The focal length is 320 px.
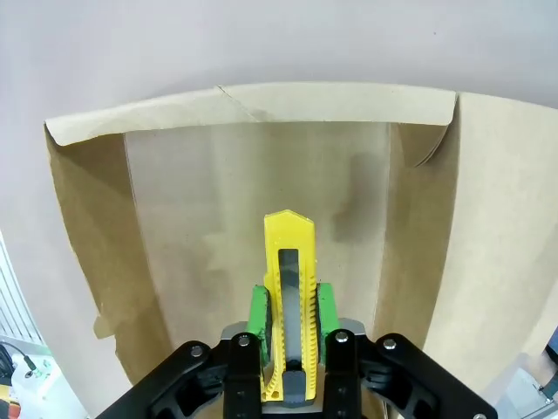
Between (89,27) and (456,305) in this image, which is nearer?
(456,305)

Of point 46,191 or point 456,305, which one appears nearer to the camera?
point 456,305

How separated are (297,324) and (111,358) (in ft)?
0.812

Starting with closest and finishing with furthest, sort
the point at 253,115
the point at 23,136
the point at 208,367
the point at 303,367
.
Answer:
the point at 208,367
the point at 253,115
the point at 303,367
the point at 23,136

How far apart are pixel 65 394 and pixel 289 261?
57.9cm

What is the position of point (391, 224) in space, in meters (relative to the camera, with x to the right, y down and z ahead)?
(0.080, 0.006, 0.213)

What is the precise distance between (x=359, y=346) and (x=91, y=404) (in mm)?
395

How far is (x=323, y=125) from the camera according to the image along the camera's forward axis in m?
0.197

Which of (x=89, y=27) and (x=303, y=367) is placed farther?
(x=89, y=27)

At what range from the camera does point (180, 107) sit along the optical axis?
0.113 meters

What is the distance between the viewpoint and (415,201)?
0.172m

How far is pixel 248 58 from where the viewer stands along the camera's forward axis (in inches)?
7.19

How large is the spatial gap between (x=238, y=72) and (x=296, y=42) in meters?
0.042

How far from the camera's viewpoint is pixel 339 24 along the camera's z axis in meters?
0.175

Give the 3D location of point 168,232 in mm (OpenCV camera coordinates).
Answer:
(-82, 12, 222)

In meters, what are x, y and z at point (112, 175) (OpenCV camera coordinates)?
(-0.105, -0.026, 0.178)

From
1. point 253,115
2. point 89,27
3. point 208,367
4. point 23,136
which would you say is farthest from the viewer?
point 23,136

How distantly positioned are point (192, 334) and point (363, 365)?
19.8 centimetres

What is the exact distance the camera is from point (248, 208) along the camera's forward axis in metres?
0.217

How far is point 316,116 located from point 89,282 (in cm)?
14.1

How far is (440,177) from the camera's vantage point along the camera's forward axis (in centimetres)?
13.6

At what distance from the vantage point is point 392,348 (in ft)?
0.313

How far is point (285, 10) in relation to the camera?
0.172m
